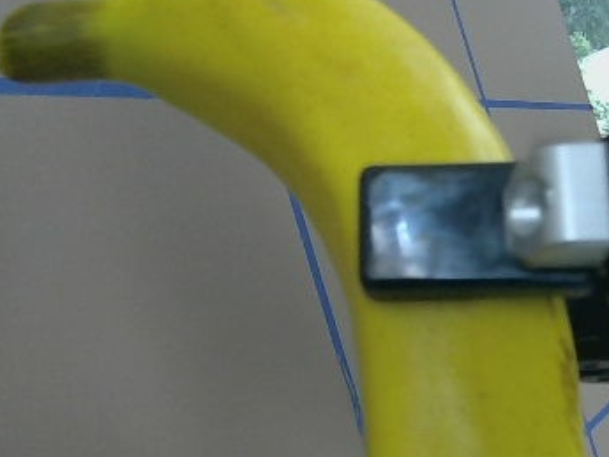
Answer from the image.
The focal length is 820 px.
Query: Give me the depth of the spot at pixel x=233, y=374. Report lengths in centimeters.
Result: 53.2 cm
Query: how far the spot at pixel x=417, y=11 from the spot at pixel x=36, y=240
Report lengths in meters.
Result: 0.550 m
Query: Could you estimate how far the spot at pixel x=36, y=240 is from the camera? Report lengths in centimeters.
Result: 45.4 cm
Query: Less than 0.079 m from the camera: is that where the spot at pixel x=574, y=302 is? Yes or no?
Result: No
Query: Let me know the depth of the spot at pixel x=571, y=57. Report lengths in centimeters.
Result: 123.4 cm
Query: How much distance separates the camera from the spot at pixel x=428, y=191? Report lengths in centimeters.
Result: 12.9 cm
